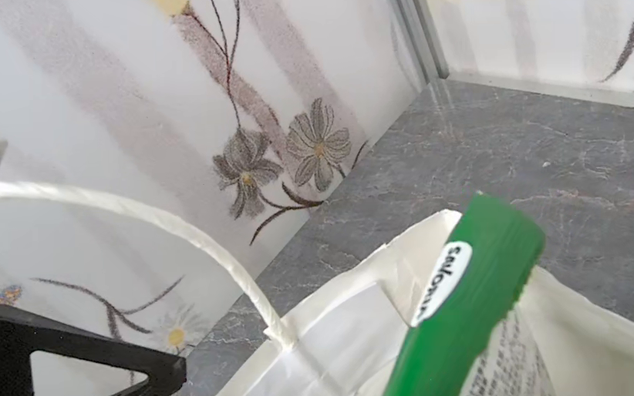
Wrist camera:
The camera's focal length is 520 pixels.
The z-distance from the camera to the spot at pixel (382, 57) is 29in.
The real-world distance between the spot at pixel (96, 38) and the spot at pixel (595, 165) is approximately 19in.
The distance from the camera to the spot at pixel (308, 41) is 26in.
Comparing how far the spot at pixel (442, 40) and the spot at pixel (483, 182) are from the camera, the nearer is the spot at pixel (483, 182).
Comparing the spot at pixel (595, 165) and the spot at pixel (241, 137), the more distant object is the spot at pixel (241, 137).
